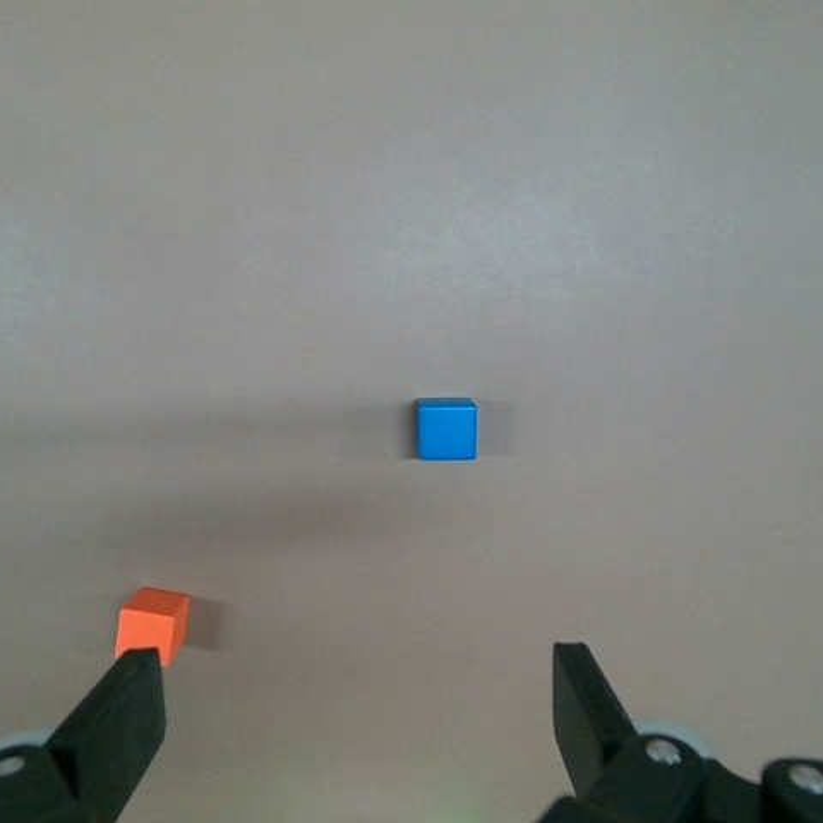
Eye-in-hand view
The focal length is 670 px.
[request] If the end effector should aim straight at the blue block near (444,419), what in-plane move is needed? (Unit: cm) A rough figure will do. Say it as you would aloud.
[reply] right: five centimetres, up: one centimetre
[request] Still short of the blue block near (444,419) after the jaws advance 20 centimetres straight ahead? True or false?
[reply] true
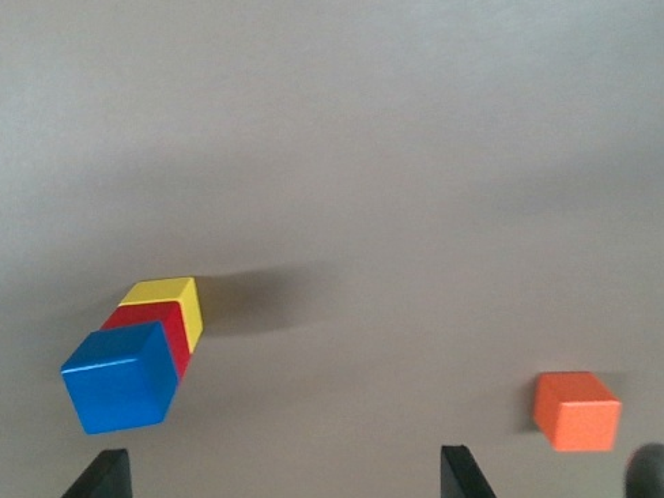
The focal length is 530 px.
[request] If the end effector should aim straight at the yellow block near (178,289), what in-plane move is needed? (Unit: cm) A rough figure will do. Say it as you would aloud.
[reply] left: ten centimetres, up: one centimetre
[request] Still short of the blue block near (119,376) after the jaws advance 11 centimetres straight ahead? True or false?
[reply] true
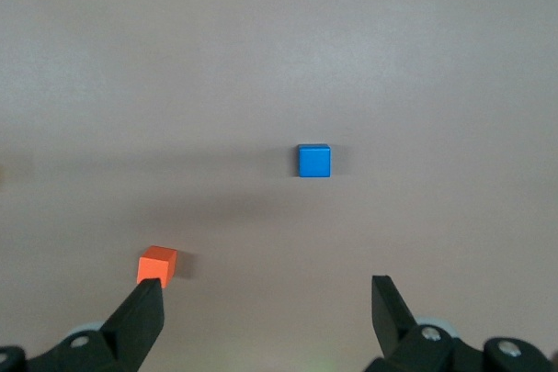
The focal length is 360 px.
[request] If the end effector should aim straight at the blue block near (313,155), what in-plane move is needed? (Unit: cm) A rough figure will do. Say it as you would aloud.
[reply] right: five centimetres, up: one centimetre
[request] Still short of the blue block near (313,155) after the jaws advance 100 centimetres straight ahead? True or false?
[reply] false
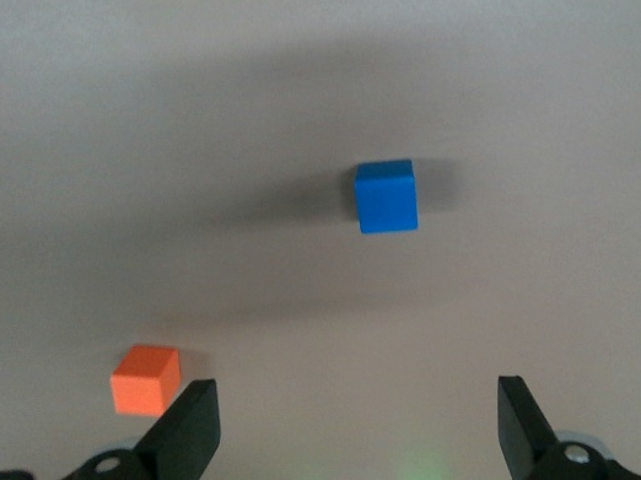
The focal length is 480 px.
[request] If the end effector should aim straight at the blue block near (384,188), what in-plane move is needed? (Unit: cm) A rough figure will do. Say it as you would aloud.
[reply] right: one centimetre, up: five centimetres
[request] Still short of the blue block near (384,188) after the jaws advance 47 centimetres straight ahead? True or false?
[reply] false
